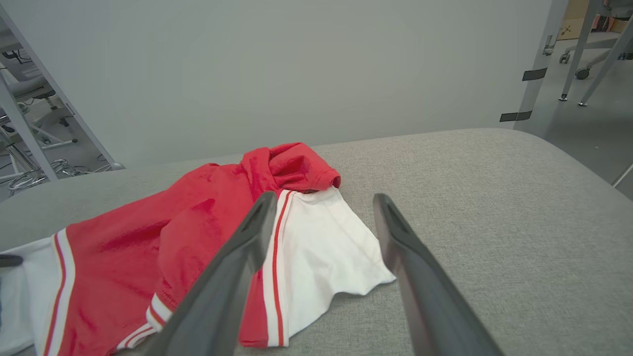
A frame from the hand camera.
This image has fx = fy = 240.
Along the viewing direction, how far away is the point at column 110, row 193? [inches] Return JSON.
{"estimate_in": 15.3}
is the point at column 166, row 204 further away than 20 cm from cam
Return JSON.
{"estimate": true}
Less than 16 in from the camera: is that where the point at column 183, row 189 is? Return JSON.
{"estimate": true}
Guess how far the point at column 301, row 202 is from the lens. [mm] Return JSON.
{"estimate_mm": 276}
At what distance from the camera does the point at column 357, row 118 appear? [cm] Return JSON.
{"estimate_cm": 59.7}
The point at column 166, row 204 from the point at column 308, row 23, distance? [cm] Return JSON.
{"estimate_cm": 42.9}
